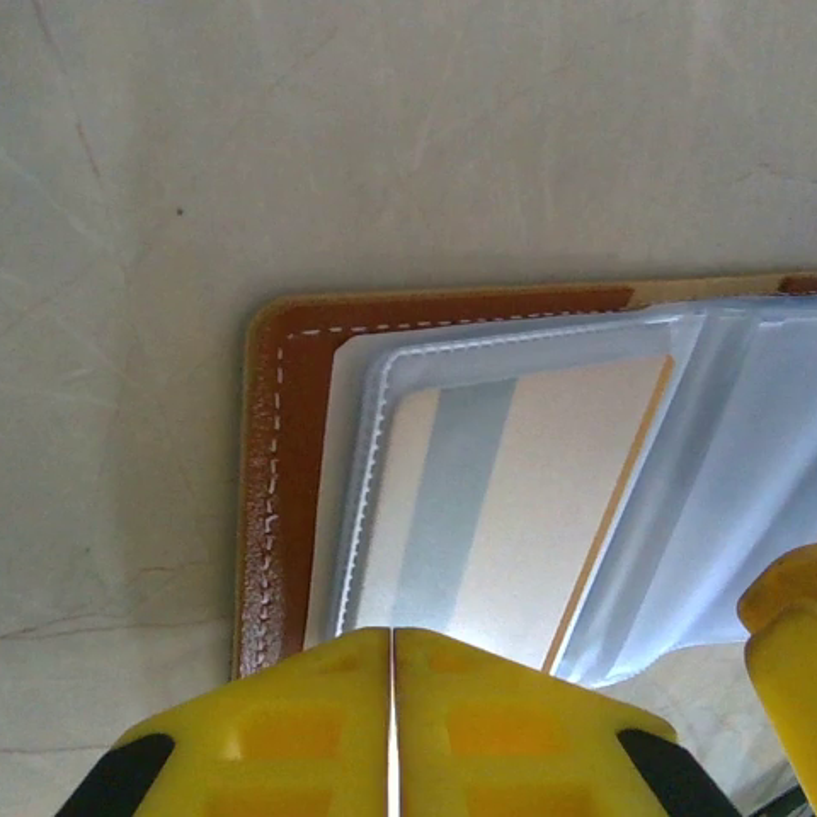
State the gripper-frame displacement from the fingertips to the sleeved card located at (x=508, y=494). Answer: 18 mm right, then 17 mm up, then 17 mm forward.
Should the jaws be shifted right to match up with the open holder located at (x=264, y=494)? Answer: No.
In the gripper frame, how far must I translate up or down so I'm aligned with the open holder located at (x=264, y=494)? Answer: 27 mm up.
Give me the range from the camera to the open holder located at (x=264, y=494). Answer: Around 82 mm.
